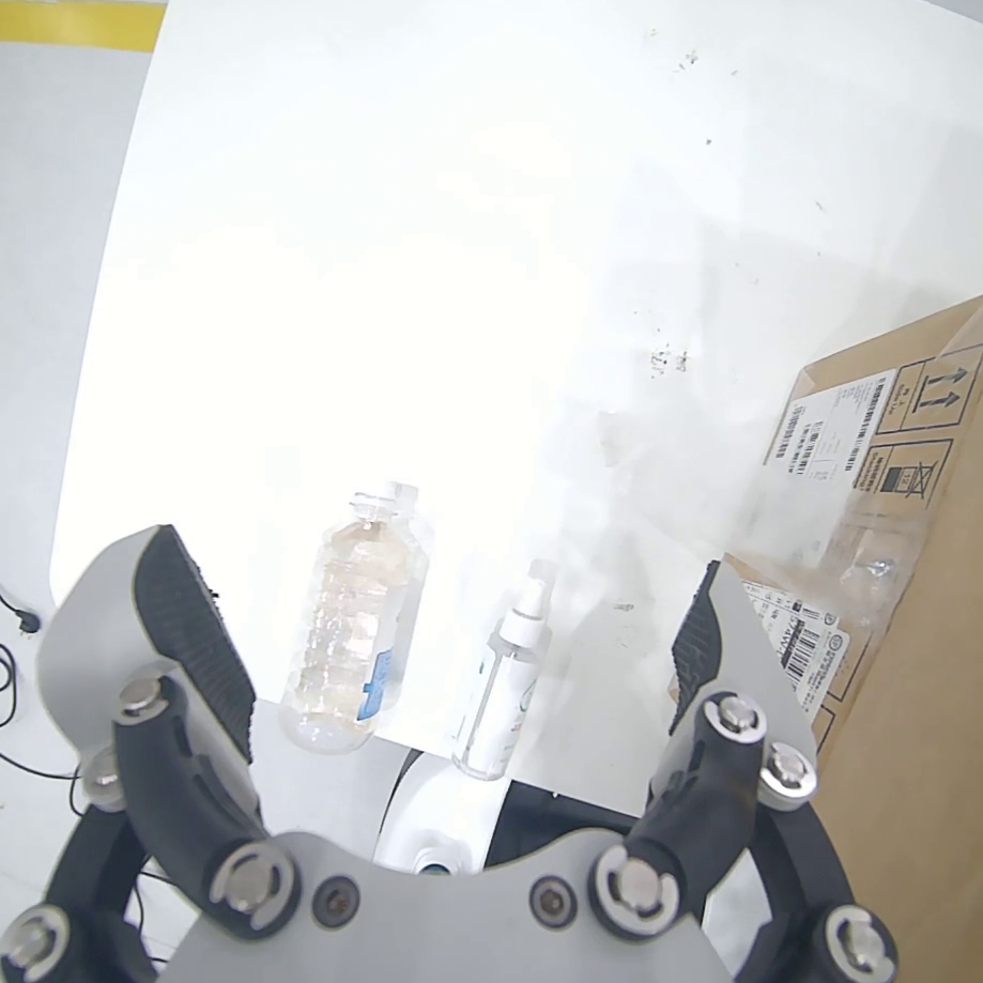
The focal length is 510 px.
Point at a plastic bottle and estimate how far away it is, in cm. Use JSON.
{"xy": [353, 636], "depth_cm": 37.9}
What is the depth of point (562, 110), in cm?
31.5
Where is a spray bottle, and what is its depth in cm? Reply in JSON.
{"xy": [507, 688], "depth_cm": 33.3}
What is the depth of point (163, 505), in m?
0.380
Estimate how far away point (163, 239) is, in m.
0.355
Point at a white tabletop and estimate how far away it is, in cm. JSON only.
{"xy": [430, 239], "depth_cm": 33.6}
